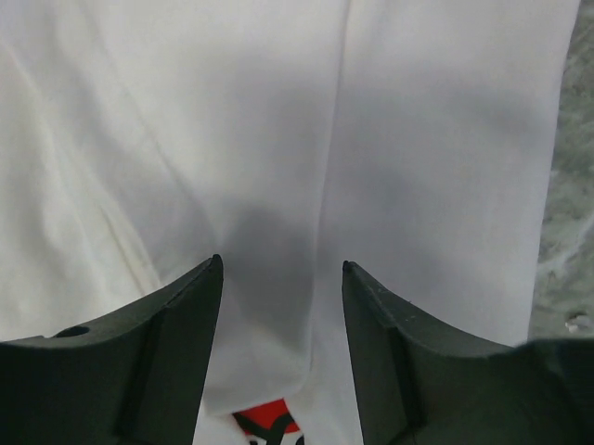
- Tell me how far it is between the spot at column 558, row 219 and the spot at column 219, row 338. Give it in cm. Reply in plain English.
- roughly 16.4 centimetres
- Give the depth of the spot at column 558, row 219 relative to the camera. Give it in cm. Reply in plain English.
- 16.4 centimetres or so.
- How far would I have to move to get from the spot at column 481, row 19 to the spot at column 106, row 221 in a straight line (cm)? Reply in plain English.
- It comes to 16.7 centimetres.
- Please tell me the depth of the spot at column 14, row 148 as seen from the camera. Give it in cm. Reply in plain English.
- Approximately 13.9 centimetres.
- Compute the depth of the spot at column 106, row 221 in camera coordinates. Give it in cm. Reply in plain English.
- I'd estimate 15.1 centimetres.
- Assess if the spot at column 262, row 391 is at a larger distance from the camera than the spot at column 481, row 19.
- Yes
- What depth does the camera see the spot at column 100, row 423 at (cm)? Reply in plain English.
- 6.4 centimetres, roughly.
- Depth to the spot at column 219, row 338, please. Give it in cm. Reply in plain English.
- It's 16.7 centimetres away.
